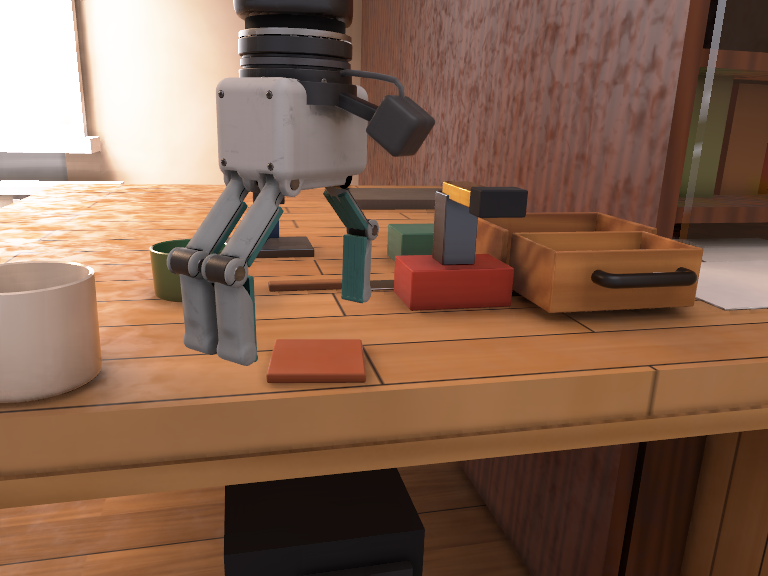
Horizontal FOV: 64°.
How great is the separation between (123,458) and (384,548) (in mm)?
466

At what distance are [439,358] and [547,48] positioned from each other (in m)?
0.851

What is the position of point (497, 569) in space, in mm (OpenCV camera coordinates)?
(238, 591, 1284)

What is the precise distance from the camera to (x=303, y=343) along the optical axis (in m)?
0.498

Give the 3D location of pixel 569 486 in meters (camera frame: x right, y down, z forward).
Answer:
(0.337, 0.360, 1.111)

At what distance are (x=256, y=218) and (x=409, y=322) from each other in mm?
288

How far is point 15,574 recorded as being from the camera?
1.228m

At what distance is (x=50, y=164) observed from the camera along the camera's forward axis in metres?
2.724

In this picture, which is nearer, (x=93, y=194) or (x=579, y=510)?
(x=579, y=510)

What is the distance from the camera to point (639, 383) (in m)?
0.487

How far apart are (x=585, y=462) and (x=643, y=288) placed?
0.548 meters

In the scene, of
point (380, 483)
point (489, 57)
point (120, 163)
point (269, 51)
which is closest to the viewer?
point (269, 51)

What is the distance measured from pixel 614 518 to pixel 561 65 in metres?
0.777

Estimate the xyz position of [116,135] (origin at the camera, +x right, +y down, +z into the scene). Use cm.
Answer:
(-119.8, -68.3, 274.0)

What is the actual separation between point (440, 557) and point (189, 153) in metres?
2.189

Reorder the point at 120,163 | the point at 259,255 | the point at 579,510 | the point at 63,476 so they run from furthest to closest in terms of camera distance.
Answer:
the point at 120,163, the point at 579,510, the point at 259,255, the point at 63,476

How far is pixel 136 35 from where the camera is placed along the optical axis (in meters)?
2.652

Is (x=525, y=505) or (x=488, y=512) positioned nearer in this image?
(x=525, y=505)

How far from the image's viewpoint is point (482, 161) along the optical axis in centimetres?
145.0

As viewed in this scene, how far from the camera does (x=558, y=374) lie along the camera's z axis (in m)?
0.474

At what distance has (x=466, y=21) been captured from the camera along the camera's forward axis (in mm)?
1518

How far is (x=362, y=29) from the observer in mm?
2710

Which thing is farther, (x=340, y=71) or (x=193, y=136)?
(x=193, y=136)
